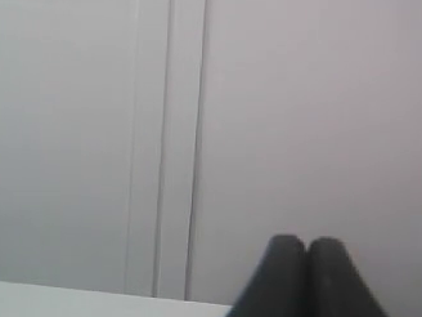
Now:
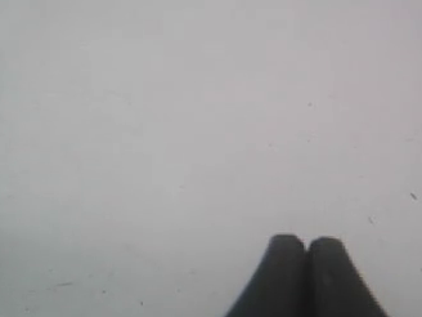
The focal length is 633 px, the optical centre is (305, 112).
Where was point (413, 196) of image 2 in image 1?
out of view
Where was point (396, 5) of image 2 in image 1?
out of view
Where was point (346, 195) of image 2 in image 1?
out of view
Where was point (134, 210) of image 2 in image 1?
out of view
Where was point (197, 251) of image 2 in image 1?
out of view
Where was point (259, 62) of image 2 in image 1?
out of view
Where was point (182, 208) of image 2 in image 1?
out of view
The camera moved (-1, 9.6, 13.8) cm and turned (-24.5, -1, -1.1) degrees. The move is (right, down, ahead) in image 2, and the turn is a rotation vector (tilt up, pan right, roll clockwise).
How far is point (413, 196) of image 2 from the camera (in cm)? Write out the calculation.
Match in image 1: out of view, so can't triangulate
Estimated depth ≈ 37.0 cm
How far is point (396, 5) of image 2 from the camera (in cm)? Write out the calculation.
Match in image 1: out of view, so can't triangulate
Estimated depth ≈ 57.1 cm
